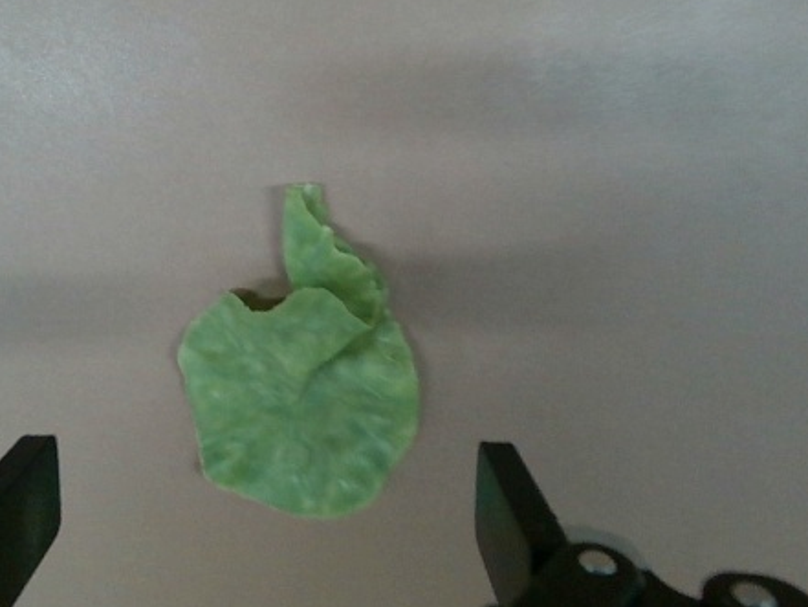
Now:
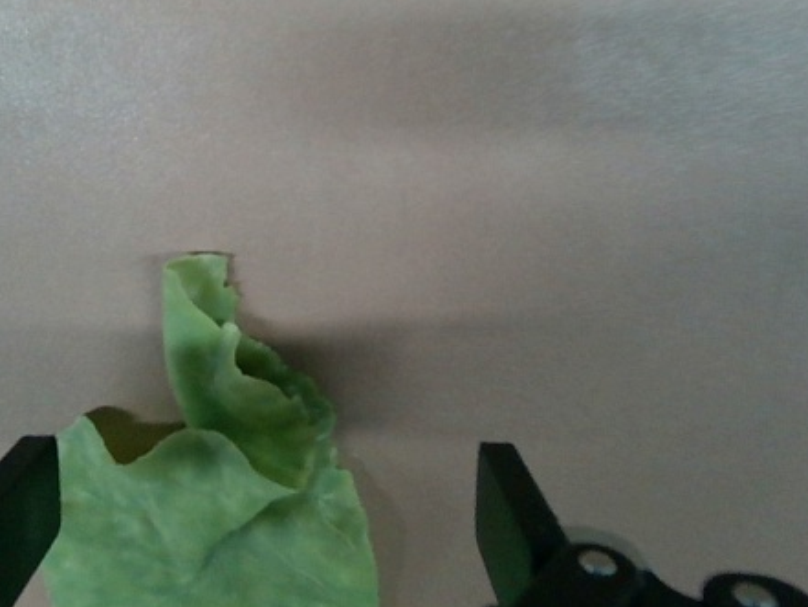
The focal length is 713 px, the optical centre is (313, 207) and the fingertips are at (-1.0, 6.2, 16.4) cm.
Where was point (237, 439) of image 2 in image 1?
[332, 297]
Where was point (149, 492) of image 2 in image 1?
[274, 335]
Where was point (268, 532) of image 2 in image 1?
[346, 365]
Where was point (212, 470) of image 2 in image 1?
[319, 314]
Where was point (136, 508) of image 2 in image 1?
[260, 352]
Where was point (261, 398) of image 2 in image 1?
[349, 268]
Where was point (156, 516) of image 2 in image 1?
[279, 351]
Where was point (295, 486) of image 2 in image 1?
[370, 324]
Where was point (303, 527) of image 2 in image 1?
[370, 358]
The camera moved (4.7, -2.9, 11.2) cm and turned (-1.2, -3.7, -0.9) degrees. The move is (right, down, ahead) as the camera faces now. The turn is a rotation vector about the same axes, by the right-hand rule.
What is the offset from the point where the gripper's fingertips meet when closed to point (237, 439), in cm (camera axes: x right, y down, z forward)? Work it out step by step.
In image 1: (332, 297)
Lens distortion: small
Without the rotation = (332, 297) rotated by (1.2, 3.7, 0.9) degrees = (377, 283)
Shift in y = 283 - 439 = -156 px
Pixels from centre = 283 - 207 = 76 px
Depth = (focal length * move down - pixels from centre * move ahead) / shift = (713 * (-2.9) - 76 * 11.2) / (-156) = (-2067.7 - 851.2) / (-156) = -2918.9 / (-156) = 18.7 cm
Right of the camera = (x - centre x) * depth / focal length = (237 - 313) * 18.7 / 713 = -2.0 cm
Down from the camera = (y - centre y) * depth / focal length = (439 - 207) * 18.7 / 713 = 6.1 cm
From the fingertips = (right, down, depth) - fingertips = (-2.0, 6.1, 18.7) - (-1.0, 6.2, 16.4) = (-1.0, -0.1, 2.3) cm
Between the fingers? no
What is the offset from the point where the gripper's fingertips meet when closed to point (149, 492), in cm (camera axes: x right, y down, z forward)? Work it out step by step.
In image 1: (274, 335)
Lens distortion: small
Without the rotation = (274, 335) rotated by (1.2, 3.7, 0.9) degrees = (318, 319)
Shift in y = 319 - 492 = -173 px
Pixels from centre = 319 - 207 = 112 px
Depth = (focal length * move down - pixels from centre * move ahead) / shift = (713 * (-2.9) - 112 * 11.2) / (-173) = (-2067.7 - 1254.4) / (-173) = -3322.1 / (-173) = 19.2 cm
Right of the camera = (x - centre x) * depth / focal length = (149 - 313) * 19.2 / 713 = -4.4 cm
Down from the camera = (y - centre y) * depth / focal length = (492 - 207) * 19.2 / 713 = 7.7 cm
From the fingertips = (right, down, depth) - fingertips = (-4.4, 7.7, 19.2) - (-1.0, 6.2, 16.4) = (-3.4, 1.5, 2.8) cm
Between the fingers? no
